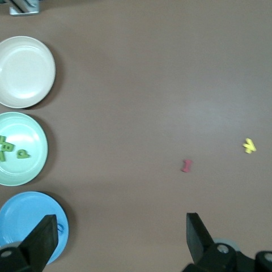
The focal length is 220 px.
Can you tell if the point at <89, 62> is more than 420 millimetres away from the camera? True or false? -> True.
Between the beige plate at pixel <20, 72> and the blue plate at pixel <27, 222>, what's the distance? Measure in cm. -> Approx. 41.8 centimetres.
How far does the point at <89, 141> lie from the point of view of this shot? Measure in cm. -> Approx. 59.8 centimetres.
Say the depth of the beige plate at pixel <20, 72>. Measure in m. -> Approx. 0.614 metres.
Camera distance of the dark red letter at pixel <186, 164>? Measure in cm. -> Approx. 57.0 centimetres.
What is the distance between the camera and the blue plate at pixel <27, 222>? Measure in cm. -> Approx. 59.7 centimetres.
